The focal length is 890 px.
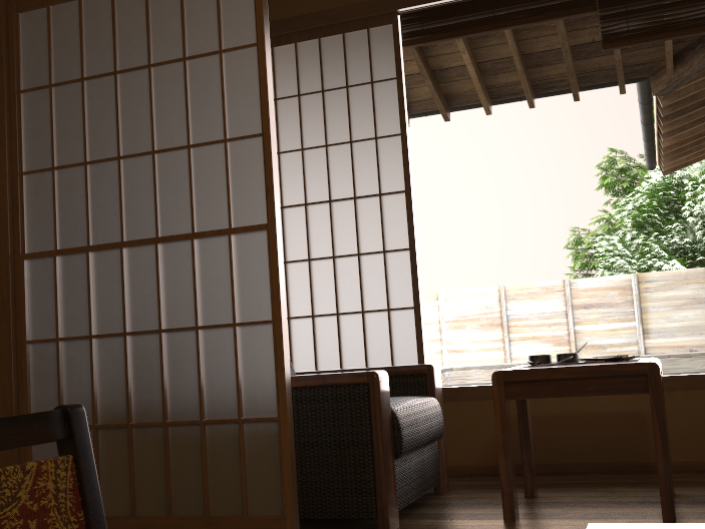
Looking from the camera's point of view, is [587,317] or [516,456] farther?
[587,317]

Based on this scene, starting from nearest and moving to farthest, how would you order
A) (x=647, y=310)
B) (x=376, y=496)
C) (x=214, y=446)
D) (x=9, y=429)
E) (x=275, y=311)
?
(x=9, y=429) < (x=275, y=311) < (x=376, y=496) < (x=214, y=446) < (x=647, y=310)

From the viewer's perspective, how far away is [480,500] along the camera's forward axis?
11.2ft

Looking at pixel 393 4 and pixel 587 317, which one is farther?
pixel 587 317

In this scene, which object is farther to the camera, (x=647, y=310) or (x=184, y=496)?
(x=647, y=310)

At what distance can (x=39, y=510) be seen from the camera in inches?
43.1

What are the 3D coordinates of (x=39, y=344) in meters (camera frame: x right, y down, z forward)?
(-2.32, 0.59, 6.55)

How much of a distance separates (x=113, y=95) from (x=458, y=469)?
4.09 m

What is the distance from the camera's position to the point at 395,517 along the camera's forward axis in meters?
2.97

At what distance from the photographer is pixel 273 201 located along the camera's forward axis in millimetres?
2748

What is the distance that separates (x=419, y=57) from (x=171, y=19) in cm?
218

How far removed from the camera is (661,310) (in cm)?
969

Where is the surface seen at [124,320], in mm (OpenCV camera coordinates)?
(-745, 182, 2898)

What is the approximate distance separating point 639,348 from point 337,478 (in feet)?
24.4

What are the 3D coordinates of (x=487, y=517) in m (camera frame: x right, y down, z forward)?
(0.46, 0.87, 3.07)

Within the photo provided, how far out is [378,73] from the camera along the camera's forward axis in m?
9.31

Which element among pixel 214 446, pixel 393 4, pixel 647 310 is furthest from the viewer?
pixel 647 310

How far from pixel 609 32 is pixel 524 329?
630 cm

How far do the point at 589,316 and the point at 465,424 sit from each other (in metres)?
6.13

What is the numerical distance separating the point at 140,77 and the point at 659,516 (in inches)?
199

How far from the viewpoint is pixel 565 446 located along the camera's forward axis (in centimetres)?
402

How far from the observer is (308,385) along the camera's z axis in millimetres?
3022

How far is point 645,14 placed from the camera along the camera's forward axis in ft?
13.5
